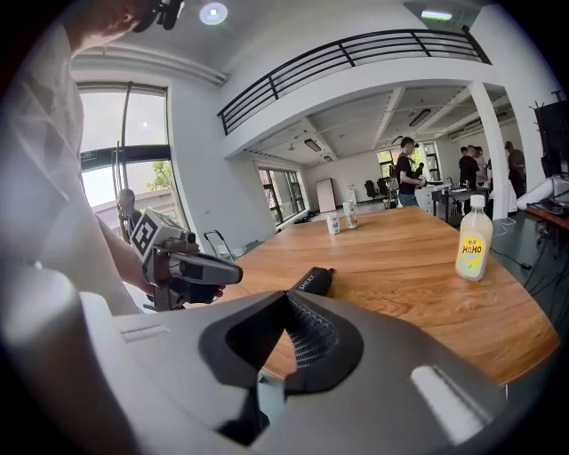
(1) Find the distance between the spot at pixel (228, 117) and the spot at pixel (339, 160). (Unit: cm)
Solution: 474 cm.
(2) Say which is more distant from the camera: the spot at pixel (240, 142) or the spot at pixel (359, 160).
Solution: The spot at pixel (359, 160).
(3) Between the spot at pixel (257, 275) and the spot at pixel (228, 117), how much farther out is the latter? (Unit: cm)
Solution: 216 cm.
